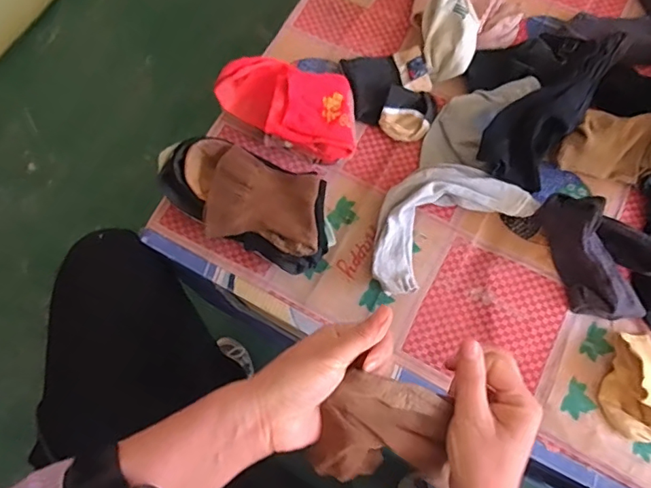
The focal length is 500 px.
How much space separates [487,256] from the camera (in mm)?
581

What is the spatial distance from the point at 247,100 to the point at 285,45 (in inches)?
4.61

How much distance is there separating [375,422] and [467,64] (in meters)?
0.459

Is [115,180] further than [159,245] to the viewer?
Yes

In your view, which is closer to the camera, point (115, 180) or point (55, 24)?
point (115, 180)

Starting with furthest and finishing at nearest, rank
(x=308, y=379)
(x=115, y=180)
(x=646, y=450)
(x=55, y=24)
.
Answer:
(x=55, y=24) > (x=115, y=180) > (x=646, y=450) > (x=308, y=379)

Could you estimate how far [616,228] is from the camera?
550 millimetres

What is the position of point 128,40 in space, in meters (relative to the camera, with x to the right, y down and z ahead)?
(-0.533, -0.552, 1.350)

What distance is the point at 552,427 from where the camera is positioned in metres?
0.525

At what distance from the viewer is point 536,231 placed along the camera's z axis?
0.590 metres

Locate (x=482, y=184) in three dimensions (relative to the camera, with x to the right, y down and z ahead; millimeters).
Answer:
(179, -68, 567)

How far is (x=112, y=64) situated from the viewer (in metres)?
1.334

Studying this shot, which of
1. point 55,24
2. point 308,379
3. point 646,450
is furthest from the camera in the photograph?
point 55,24

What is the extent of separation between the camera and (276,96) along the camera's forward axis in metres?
0.598

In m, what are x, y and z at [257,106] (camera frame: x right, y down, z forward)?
(-0.083, -0.168, 0.609)

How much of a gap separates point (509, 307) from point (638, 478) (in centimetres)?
20.9

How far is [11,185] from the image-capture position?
1.230 metres

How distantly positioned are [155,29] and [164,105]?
239 mm

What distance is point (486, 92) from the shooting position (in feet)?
2.011

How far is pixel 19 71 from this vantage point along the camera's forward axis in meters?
1.327

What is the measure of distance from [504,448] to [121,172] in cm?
115.2

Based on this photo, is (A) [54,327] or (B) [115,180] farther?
(B) [115,180]

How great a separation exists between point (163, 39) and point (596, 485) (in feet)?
4.478
